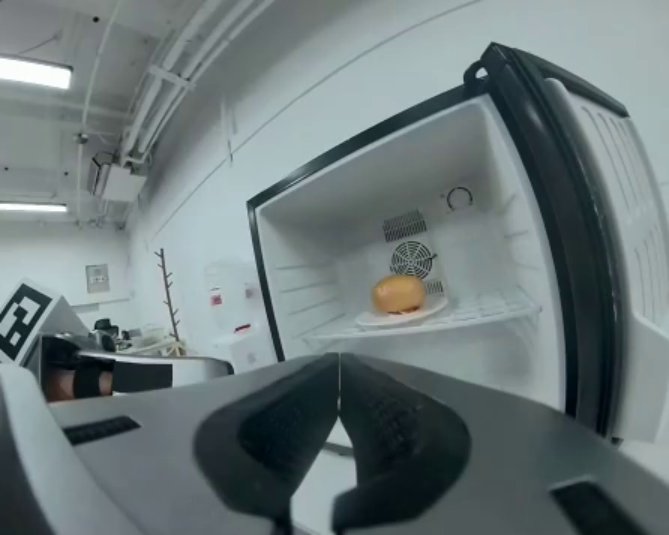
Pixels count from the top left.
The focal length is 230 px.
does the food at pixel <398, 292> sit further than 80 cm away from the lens No.
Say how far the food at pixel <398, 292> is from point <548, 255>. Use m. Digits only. 0.214
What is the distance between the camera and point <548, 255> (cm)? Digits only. 16.3
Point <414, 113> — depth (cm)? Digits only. 21.4
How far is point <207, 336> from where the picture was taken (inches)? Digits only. 70.4
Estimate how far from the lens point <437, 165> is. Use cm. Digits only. 31.1
